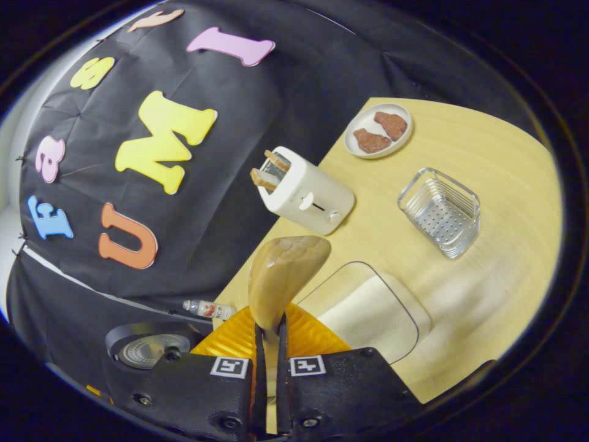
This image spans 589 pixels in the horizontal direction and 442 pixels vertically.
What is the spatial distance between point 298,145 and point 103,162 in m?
0.768

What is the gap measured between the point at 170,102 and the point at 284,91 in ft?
1.294

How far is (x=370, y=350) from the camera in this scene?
67mm

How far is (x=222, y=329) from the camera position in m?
0.093

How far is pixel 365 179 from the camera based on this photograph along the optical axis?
42.6 centimetres

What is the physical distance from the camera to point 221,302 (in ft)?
2.430

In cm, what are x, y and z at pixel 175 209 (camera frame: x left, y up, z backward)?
(44.1, 5.1, -64.1)

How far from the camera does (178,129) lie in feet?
1.693

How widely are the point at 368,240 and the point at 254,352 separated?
1.079 ft

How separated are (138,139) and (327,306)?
0.819m

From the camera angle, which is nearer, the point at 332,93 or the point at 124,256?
the point at 332,93

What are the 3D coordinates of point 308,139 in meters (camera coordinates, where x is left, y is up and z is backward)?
(-0.057, 0.325, -0.643)

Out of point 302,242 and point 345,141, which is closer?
point 302,242

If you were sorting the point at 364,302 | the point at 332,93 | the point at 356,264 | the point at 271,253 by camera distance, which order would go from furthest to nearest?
1. the point at 332,93
2. the point at 356,264
3. the point at 364,302
4. the point at 271,253

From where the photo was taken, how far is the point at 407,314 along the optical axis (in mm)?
230

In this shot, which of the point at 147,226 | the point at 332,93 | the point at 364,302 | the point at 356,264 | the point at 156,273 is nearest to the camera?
the point at 364,302

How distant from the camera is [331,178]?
381mm

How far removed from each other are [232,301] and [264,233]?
1.083ft

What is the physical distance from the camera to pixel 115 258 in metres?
0.620

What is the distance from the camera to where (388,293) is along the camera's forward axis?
10.90 inches

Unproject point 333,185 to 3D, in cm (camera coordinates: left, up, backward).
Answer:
(-7.8, 7.8, -38.1)

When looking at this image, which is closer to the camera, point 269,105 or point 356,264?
point 356,264

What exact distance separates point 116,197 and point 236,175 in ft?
1.672
